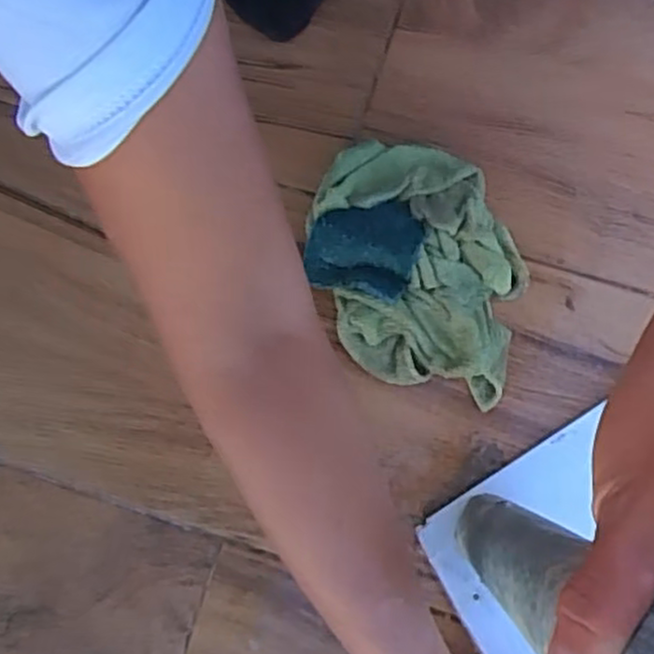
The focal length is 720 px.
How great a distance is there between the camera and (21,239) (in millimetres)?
522

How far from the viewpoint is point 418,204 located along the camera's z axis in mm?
474

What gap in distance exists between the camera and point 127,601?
47.6 centimetres

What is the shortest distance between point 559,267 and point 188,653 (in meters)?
0.346

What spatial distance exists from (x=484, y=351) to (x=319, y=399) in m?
0.171

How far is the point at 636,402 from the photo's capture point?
8.04 inches

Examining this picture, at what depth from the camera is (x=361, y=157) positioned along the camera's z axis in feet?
1.631

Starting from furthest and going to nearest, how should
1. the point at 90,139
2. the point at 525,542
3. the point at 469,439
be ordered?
1. the point at 469,439
2. the point at 525,542
3. the point at 90,139

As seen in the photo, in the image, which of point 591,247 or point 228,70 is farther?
point 591,247

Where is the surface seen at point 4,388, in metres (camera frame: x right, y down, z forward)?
(-0.216, 0.039, 0.502)

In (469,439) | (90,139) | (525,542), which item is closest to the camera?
(90,139)

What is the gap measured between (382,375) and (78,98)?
11.57 inches

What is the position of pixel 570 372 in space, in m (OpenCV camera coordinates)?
(0.166, 0.030, 0.485)

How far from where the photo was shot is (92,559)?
0.481m

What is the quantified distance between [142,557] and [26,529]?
0.077 metres

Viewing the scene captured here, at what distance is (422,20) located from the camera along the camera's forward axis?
0.533 m

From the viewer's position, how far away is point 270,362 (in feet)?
1.033

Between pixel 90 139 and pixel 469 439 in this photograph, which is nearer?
pixel 90 139

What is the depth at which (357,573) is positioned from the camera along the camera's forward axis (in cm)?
32.8

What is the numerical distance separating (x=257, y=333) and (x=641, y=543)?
17.2 centimetres

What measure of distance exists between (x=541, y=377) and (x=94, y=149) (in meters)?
0.342

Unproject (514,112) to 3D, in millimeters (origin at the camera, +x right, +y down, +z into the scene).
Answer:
(143, -163, 522)

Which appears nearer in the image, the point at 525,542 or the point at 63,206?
the point at 525,542
